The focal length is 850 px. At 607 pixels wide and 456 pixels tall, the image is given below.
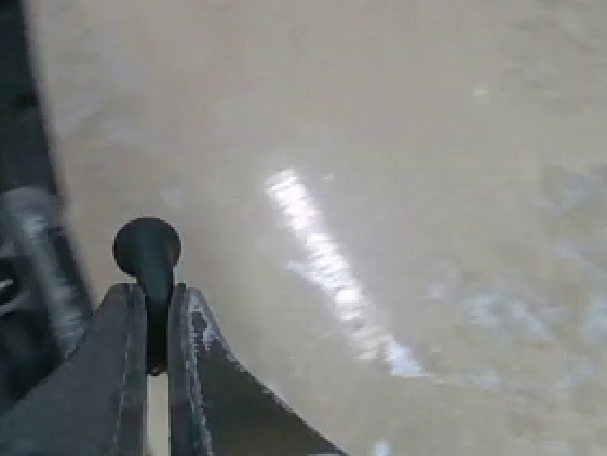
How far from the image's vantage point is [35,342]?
250 mm

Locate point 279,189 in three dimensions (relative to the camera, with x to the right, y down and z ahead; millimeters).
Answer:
(-15, -23, 502)

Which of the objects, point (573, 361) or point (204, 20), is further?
point (204, 20)

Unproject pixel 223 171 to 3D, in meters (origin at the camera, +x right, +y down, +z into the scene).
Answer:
(-0.048, -0.034, 0.509)

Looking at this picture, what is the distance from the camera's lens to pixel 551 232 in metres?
0.48

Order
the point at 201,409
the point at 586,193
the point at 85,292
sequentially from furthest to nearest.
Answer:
1. the point at 586,193
2. the point at 85,292
3. the point at 201,409

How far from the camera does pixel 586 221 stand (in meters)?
0.49

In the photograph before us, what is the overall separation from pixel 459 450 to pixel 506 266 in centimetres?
10.2

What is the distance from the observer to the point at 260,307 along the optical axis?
0.47 m

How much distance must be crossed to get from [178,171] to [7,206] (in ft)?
0.85

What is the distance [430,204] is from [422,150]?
0.115 ft

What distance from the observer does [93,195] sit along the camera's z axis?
0.51 metres

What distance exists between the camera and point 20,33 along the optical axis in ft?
0.83

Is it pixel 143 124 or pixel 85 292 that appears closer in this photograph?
pixel 85 292

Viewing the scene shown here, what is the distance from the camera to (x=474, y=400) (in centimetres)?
44.7

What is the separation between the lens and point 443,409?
446 millimetres

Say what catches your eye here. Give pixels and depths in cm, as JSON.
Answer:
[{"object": "black earbud", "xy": [145, 249], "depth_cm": 15.0}]

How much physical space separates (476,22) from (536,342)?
0.20 m
